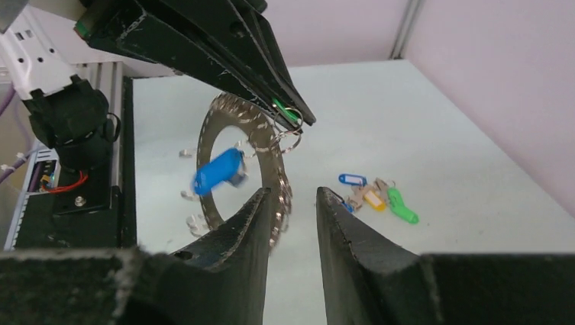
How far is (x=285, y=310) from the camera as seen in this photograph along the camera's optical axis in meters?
0.41

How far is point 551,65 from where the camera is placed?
1.834ft

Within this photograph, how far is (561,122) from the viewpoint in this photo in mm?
557

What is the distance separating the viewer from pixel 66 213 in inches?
18.03

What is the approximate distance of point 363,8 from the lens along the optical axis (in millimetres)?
817

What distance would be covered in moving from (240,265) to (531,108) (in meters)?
0.73

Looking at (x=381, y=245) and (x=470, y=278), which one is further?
(x=381, y=245)

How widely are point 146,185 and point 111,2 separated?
0.42 m

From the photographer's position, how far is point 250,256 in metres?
0.07

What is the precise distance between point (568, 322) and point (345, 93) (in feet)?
2.46

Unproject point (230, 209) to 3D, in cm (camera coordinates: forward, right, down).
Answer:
(49.9, -8.6, 7.1)

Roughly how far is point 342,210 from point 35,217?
0.50 m

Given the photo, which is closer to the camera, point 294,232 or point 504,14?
point 294,232

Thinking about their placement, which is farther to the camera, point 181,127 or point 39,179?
point 181,127

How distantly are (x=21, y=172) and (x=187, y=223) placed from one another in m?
0.28

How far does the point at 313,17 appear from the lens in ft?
2.61

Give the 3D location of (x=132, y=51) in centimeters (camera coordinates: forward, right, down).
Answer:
(14.6, -6.9, -5.0)

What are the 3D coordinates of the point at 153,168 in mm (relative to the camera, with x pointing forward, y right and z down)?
(539, -219, 10)

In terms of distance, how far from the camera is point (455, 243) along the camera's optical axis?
496 mm

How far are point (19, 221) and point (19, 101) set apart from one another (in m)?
0.29

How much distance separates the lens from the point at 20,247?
0.42 m

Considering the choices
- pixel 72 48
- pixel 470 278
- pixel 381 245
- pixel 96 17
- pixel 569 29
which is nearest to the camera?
pixel 470 278

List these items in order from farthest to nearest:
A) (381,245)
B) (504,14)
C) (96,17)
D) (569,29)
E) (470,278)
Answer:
(504,14) > (569,29) > (96,17) > (381,245) > (470,278)
